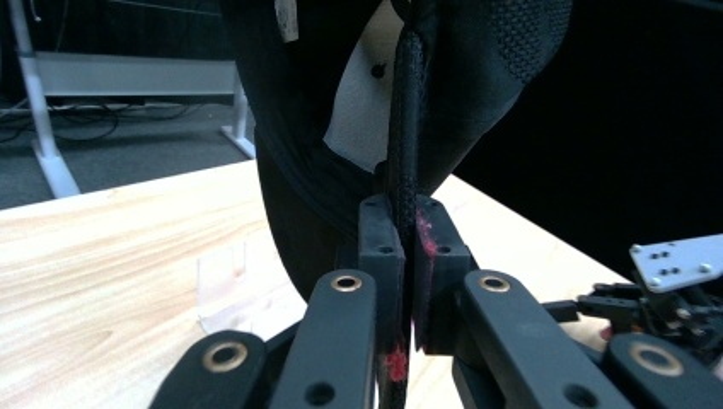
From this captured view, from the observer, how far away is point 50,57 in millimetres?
1256

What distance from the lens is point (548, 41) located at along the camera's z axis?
0.326ft

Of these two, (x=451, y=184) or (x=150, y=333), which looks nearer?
(x=150, y=333)

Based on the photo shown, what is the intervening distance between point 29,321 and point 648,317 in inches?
19.12

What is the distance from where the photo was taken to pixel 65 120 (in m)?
1.640

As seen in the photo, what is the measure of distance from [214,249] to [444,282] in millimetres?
325

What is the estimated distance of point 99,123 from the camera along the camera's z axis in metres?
1.696

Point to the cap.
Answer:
[406, 128]

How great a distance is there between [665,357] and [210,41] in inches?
73.42

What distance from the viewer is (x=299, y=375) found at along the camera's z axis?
0.050m

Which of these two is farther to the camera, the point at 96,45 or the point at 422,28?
the point at 96,45

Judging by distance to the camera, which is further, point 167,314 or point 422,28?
point 167,314

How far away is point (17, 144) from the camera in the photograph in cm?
142.6

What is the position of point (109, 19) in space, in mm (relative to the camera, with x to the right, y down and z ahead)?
(-932, -687, 1359)

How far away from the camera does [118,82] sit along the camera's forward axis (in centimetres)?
143.3

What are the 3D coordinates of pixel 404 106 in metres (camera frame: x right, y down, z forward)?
(0.010, -0.023, 0.088)

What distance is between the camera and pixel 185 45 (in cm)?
155.6

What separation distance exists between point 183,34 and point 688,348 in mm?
1796
